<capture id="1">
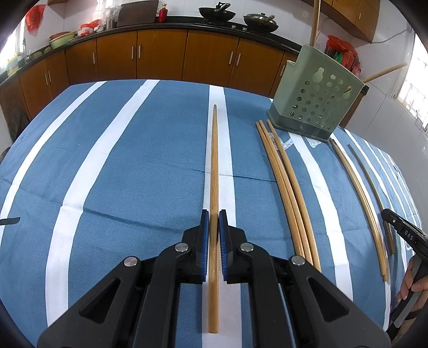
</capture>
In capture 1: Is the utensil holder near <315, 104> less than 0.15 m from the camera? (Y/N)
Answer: N.
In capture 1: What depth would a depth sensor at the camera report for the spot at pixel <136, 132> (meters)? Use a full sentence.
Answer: The distance between the lens and the spot at pixel <136, 132> is 0.182 m.
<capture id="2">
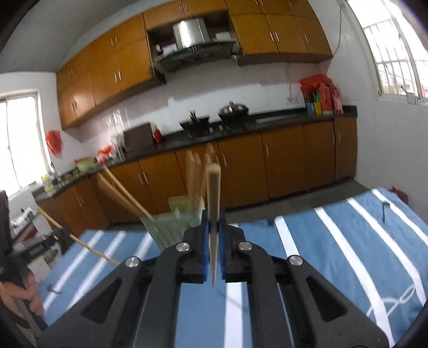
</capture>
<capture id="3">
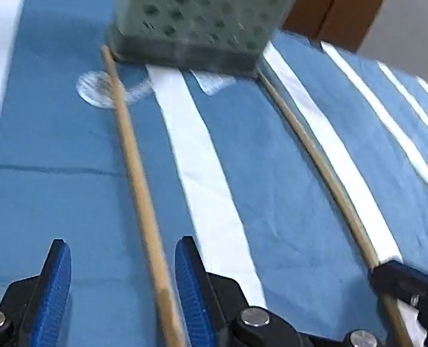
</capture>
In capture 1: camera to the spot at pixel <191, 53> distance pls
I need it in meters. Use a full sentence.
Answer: The z-distance from the camera to the spot at pixel <191, 53> is 0.991 m.
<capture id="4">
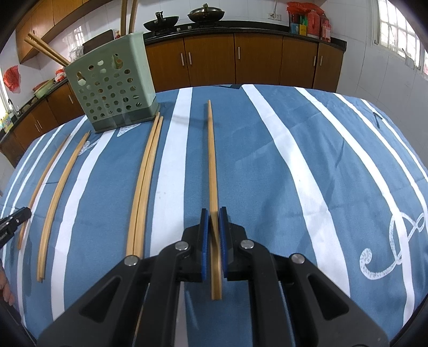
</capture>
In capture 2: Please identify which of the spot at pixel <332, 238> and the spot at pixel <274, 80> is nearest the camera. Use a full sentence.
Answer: Weighing the spot at pixel <332, 238> against the spot at pixel <274, 80> for camera distance, the nearer is the spot at pixel <332, 238>.
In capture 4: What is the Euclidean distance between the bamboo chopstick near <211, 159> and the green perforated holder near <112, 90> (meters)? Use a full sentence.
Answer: A string stretched from the bamboo chopstick near <211, 159> to the green perforated holder near <112, 90> would measure 0.189 m.
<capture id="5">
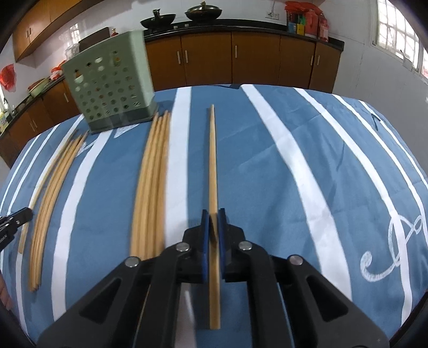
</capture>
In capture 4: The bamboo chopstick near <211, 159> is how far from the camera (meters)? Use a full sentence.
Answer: From the lens, the bamboo chopstick near <211, 159> is about 0.169 m away.
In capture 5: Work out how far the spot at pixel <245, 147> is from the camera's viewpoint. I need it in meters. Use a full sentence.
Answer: Measured from the camera, the spot at pixel <245, 147> is 0.185 m away.
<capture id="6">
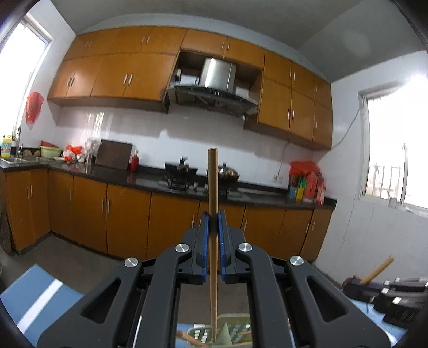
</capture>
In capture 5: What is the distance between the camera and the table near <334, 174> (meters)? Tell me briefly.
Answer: The table near <334, 174> sits 0.153 m from the camera.
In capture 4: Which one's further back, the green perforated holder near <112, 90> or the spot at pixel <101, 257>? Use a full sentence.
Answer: In terms of distance to the camera, between the green perforated holder near <112, 90> and the spot at pixel <101, 257> the larger belongs to the green perforated holder near <112, 90>.
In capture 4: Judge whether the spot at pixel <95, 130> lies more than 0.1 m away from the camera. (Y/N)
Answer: Y.
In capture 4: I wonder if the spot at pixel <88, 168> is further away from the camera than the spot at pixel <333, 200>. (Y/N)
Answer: Y.
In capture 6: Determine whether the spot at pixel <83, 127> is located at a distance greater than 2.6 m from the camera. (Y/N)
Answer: N.
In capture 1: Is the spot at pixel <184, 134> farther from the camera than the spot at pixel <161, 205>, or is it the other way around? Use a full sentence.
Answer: Between the spot at pixel <184, 134> and the spot at pixel <161, 205>, the more distant from the lens is the spot at pixel <184, 134>.
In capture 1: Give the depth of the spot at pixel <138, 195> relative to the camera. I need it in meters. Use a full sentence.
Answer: The spot at pixel <138, 195> lies at roughly 0.131 m from the camera.
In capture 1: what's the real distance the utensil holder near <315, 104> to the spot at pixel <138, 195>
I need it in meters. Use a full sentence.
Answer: Going straight from the utensil holder near <315, 104> to the spot at pixel <138, 195> covers 0.269 m.
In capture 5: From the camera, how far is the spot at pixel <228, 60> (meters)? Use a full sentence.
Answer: By my estimate, the spot at pixel <228, 60> is 1.081 m from the camera.
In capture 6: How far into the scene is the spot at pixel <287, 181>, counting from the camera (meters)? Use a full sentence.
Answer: The range from the camera to the spot at pixel <287, 181> is 2.041 m.
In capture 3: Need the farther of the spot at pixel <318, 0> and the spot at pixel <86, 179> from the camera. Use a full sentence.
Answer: Seen from the camera, of the spot at pixel <318, 0> and the spot at pixel <86, 179> the further one is the spot at pixel <318, 0>.
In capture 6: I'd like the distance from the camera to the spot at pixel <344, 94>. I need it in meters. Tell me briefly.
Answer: The depth of the spot at pixel <344, 94> is 1.444 m.
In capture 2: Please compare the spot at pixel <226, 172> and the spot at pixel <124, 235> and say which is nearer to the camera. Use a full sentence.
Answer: When the spot at pixel <226, 172> and the spot at pixel <124, 235> are compared by distance to the camera, the closer is the spot at pixel <124, 235>.
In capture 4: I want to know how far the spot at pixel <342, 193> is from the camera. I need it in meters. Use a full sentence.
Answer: The spot at pixel <342, 193> appears at a camera distance of 0.132 m.
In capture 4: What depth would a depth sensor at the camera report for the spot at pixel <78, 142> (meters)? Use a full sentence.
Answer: The camera sees the spot at pixel <78, 142> at a depth of 0.235 m.
